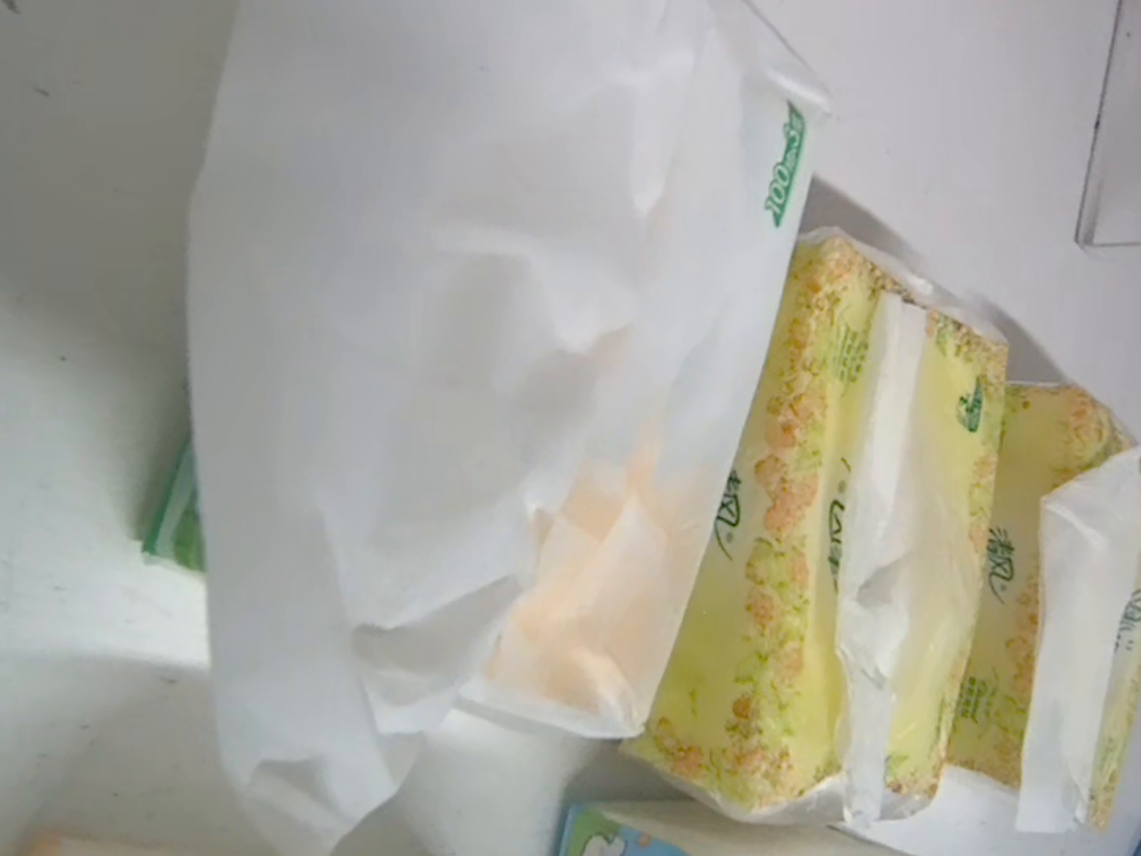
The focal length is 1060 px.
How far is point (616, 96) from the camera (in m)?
0.183
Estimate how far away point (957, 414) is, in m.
0.292
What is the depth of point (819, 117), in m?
0.233
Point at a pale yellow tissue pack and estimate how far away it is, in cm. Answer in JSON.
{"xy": [842, 567], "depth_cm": 24.7}
